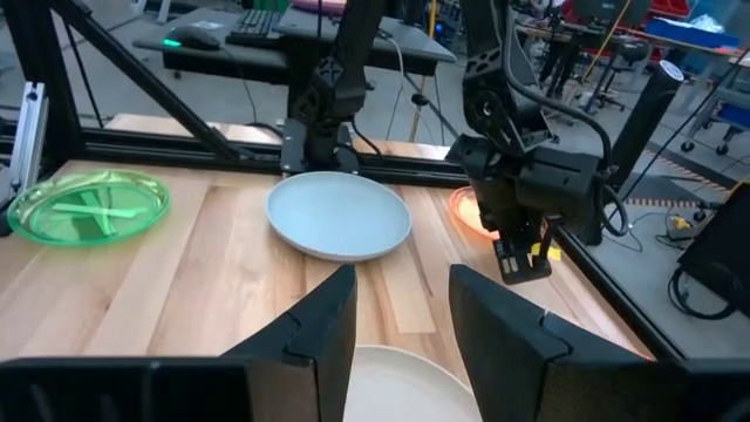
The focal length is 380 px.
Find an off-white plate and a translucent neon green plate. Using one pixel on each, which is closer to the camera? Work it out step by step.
Off-white plate: pixel (336, 215), depth ≈ 52.8 cm
Translucent neon green plate: pixel (91, 209), depth ≈ 44.5 cm
Comparison: 44.5 < 52.8
Closer to the camera: translucent neon green plate
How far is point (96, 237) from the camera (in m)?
0.412
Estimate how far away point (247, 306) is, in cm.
37.8
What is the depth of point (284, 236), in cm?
44.6
